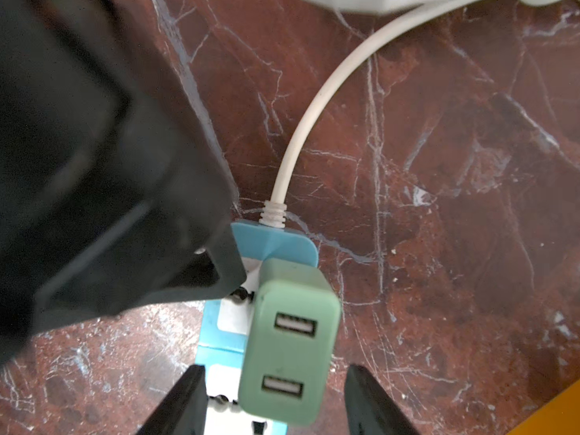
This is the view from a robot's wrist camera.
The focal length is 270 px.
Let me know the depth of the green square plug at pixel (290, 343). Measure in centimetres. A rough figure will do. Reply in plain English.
Looks like 8 cm.
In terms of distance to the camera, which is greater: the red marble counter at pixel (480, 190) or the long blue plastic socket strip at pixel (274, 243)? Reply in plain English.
I'd go with the red marble counter.
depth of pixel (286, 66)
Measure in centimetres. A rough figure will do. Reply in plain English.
Its depth is about 15 cm.
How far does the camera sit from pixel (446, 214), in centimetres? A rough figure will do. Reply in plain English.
16 cm from the camera.
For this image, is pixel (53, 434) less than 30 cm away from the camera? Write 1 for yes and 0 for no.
1
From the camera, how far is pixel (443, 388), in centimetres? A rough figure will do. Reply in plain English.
I'd estimate 16 cm.
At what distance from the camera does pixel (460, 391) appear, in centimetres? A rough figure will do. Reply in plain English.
About 16 cm from the camera.
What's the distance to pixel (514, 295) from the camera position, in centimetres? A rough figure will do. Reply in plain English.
I'd say 17 cm.
